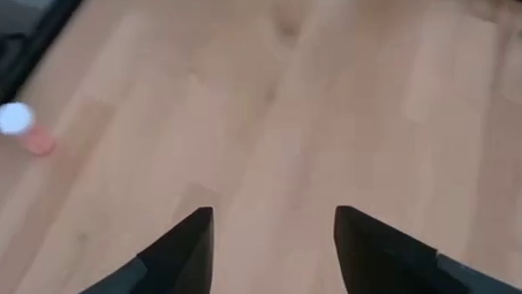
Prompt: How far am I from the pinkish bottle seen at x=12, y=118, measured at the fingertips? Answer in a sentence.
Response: Measured at the fingertips, my distance to the pinkish bottle seen at x=12, y=118 is 10.9 in.

